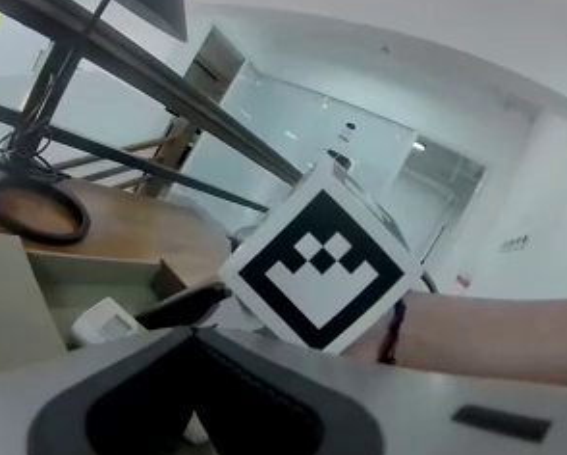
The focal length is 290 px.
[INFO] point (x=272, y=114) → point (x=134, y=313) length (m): 3.91
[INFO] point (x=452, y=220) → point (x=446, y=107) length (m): 1.29
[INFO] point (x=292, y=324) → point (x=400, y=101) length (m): 3.62
